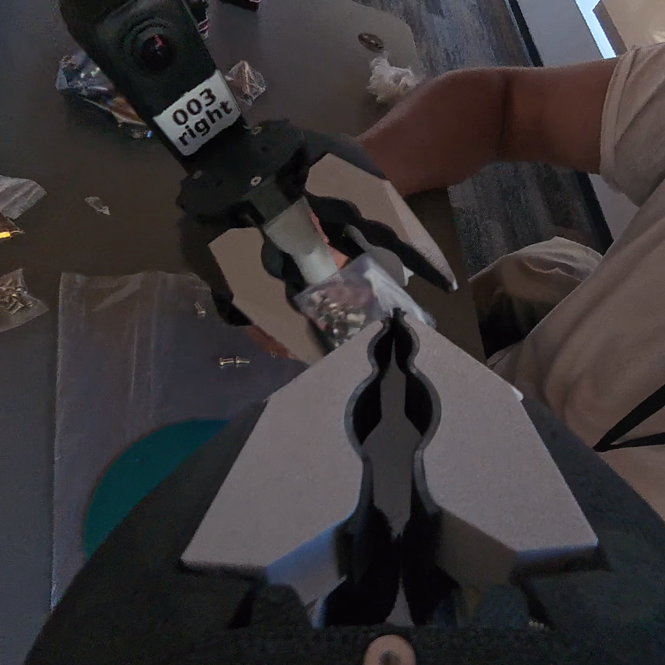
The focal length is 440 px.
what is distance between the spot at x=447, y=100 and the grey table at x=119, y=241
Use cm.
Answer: About 33 cm.
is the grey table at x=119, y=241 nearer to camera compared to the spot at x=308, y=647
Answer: No.
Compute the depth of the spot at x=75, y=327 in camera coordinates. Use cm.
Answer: Its depth is about 32 cm.
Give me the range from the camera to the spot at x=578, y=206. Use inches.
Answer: 72 in or so.
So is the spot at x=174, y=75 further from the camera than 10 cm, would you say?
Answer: Yes.
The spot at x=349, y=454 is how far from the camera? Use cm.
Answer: 8 cm from the camera.
